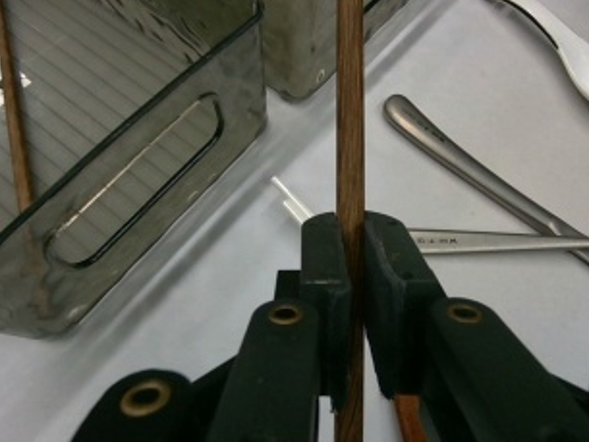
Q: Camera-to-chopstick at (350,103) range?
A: 9.1 cm
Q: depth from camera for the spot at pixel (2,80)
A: 23.7 cm
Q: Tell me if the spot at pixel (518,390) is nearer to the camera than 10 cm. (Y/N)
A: Y
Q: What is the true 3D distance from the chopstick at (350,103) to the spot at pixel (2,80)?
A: 23.1 cm
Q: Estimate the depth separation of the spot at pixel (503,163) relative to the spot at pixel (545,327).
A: 3.2 cm
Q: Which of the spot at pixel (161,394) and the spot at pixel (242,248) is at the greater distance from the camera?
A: The spot at pixel (242,248)
